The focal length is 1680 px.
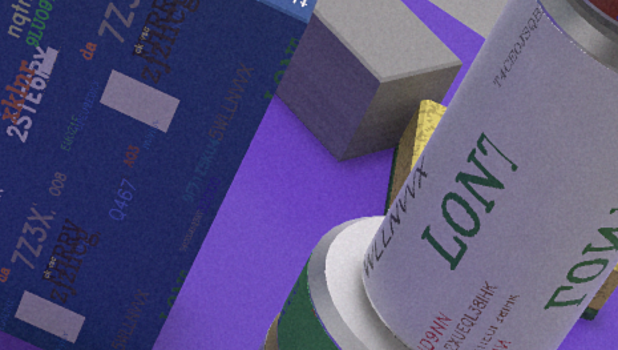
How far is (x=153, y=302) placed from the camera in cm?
56.8

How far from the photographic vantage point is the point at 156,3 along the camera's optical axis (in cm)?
50.1

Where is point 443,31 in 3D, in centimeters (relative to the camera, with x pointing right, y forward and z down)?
(6.9, 86.2, -7.3)

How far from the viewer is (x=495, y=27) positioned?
46.5 centimetres

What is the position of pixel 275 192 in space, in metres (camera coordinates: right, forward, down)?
(-0.014, 0.710, 0.007)

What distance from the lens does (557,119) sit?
443 millimetres

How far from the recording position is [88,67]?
1.703 ft

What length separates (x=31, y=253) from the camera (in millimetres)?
566

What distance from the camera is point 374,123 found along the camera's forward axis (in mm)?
736

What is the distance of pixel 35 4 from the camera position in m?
0.510

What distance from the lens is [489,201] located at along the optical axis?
0.463 m
